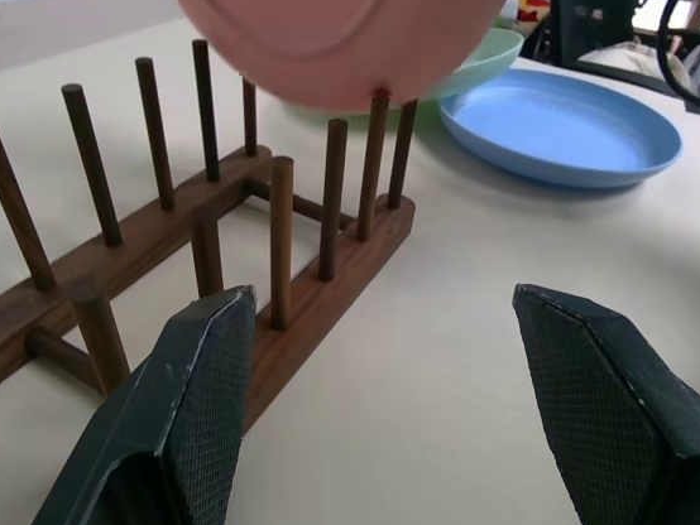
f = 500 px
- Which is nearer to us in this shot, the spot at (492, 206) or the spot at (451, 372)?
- the spot at (451, 372)
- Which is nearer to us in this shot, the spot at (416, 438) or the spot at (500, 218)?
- the spot at (416, 438)
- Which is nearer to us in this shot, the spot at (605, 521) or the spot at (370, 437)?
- the spot at (605, 521)
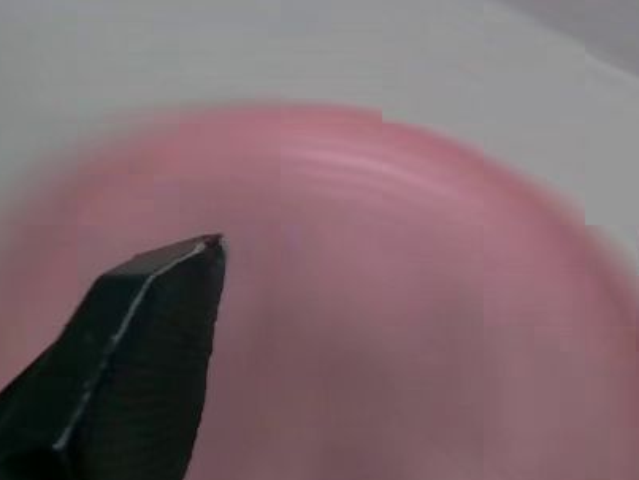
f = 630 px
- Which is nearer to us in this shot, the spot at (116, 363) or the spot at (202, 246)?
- the spot at (116, 363)
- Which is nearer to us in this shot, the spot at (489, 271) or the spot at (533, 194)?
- the spot at (489, 271)
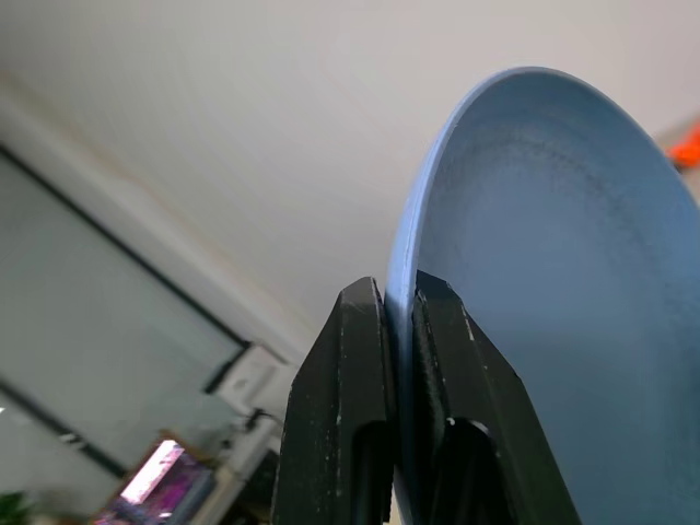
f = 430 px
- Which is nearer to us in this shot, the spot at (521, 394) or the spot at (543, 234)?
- the spot at (521, 394)
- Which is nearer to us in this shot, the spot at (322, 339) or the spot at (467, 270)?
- the spot at (322, 339)
